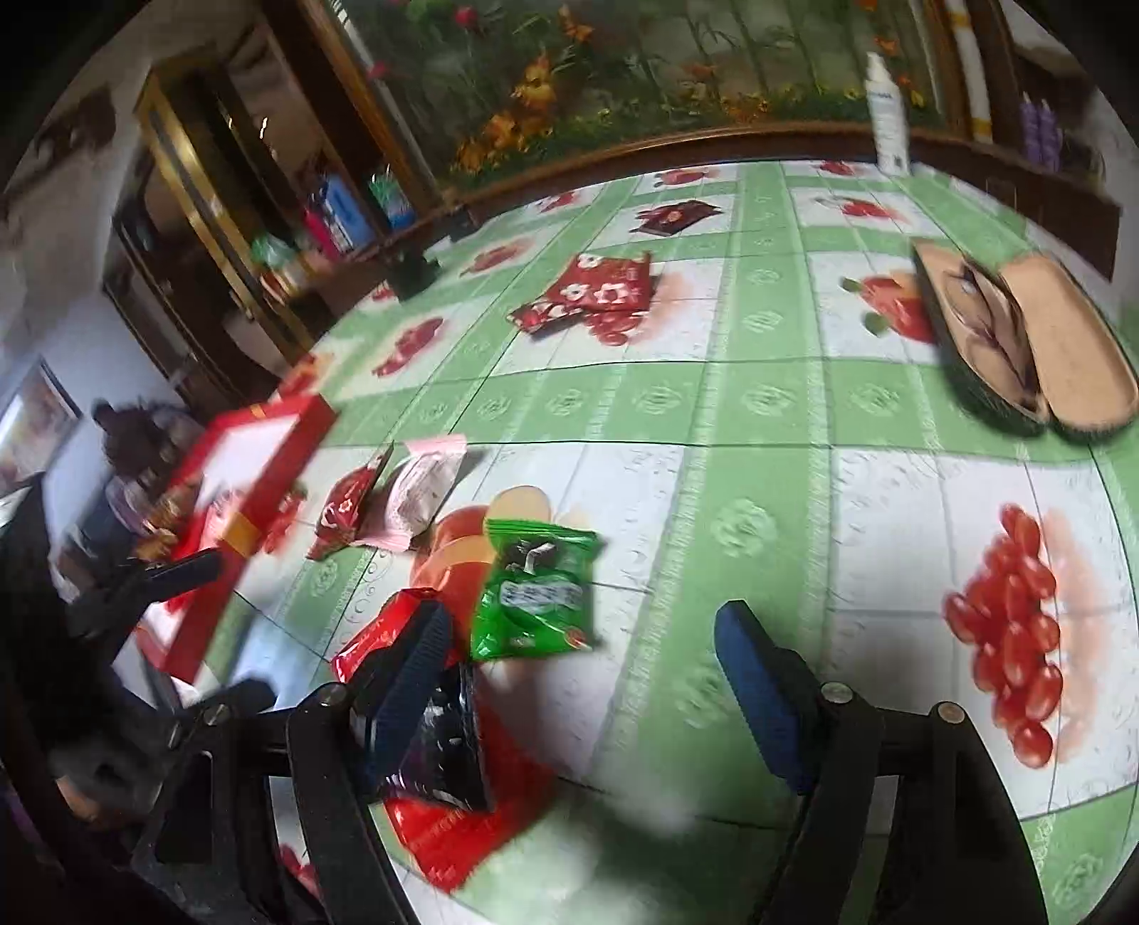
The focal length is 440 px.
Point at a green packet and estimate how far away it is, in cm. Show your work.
Position in the image: (535, 608)
Edges: (484, 588), (590, 597)
Apparent size = √((590 - 484)² + (597 - 588)²) = 106 px
Physical size ≈ 3.7 cm
Distance = focal length × physical size / apparent size = 440 × 3.7 / 106 = 15.4 cm
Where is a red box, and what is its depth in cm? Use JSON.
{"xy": [258, 447], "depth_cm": 35.8}
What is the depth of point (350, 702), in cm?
7.0
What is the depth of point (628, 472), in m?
0.18
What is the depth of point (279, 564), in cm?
23.4
